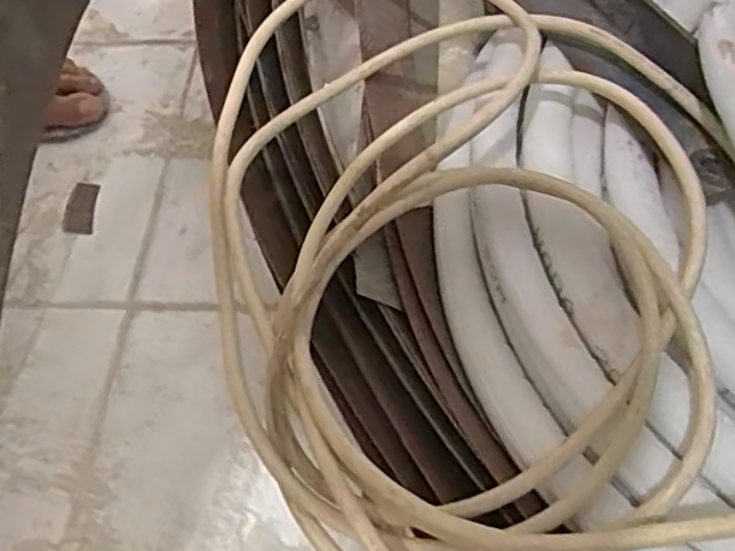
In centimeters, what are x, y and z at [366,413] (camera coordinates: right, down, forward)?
(0.2, 8.4, 44.3)

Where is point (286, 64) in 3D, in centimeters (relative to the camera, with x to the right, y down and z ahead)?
(-6.1, -16.7, 54.0)

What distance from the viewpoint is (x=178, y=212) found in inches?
26.49

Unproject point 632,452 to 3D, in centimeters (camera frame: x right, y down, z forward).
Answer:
(14.4, 9.5, 36.7)

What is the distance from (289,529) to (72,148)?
1.450 ft

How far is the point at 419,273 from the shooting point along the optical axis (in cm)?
47.5

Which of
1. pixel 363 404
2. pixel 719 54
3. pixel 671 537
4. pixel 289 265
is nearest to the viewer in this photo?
pixel 671 537

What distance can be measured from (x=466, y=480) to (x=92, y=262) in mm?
435

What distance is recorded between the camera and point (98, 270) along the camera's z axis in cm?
67.1

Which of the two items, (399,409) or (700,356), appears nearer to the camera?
(700,356)

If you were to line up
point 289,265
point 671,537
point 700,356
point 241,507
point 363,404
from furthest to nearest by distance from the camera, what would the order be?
point 241,507 → point 289,265 → point 363,404 → point 700,356 → point 671,537

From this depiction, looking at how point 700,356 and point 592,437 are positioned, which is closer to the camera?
point 700,356

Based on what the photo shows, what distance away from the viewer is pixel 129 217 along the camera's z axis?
68.8 centimetres

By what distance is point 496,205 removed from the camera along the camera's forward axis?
0.45 meters

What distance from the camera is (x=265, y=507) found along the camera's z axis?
558mm

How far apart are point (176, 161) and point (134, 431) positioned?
0.834ft

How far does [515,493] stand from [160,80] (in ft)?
1.89

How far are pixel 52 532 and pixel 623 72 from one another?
54.8 centimetres

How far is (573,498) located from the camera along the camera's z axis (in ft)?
1.20

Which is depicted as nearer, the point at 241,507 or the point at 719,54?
the point at 719,54

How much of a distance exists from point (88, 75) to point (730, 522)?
71.0 centimetres

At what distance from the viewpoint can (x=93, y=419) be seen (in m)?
0.61

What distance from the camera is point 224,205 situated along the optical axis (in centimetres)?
45.1
